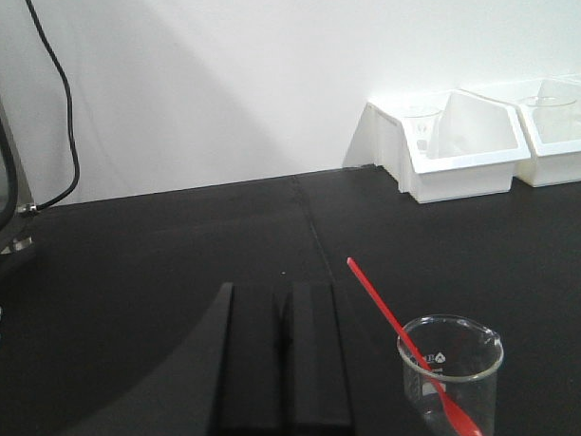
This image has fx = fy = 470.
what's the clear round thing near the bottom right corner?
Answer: it's a clear beaker with white markings on its side.
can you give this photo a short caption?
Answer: a dark tabletop with a few containers on it, seen from just behind a robot's gripper.
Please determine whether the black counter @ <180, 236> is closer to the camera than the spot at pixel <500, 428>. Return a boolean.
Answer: False
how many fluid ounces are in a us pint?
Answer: there are 16 us fluid ounces in a us pint.
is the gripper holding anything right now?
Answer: no, it doesn't look like the gripper is holding or touching anything.
